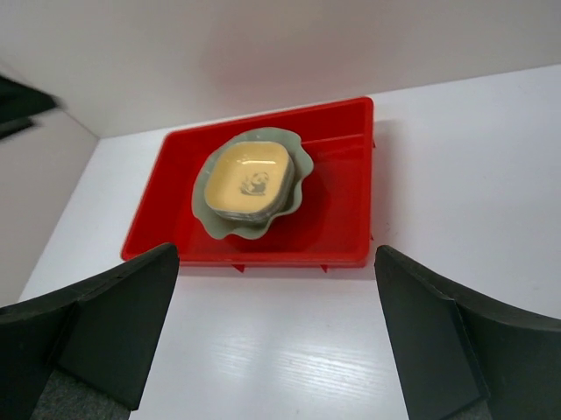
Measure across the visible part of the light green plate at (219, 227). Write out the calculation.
Real size ≈ 21.3 cm
Edge pixels: (201, 222), (301, 146)
Apparent size = √((301 - 201)² + (222 - 146)²) = 126 px
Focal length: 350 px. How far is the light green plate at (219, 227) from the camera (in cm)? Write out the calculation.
Depth = focal length × real size / apparent size = 350 × 21.3 / 126 = 59.2 cm
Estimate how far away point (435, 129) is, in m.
0.581
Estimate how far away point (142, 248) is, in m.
0.632
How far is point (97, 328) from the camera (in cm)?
8.8
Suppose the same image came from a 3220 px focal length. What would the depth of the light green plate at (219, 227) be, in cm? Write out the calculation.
Depth = focal length × real size / apparent size = 3220 × 21.3 / 126 = 544.3 cm
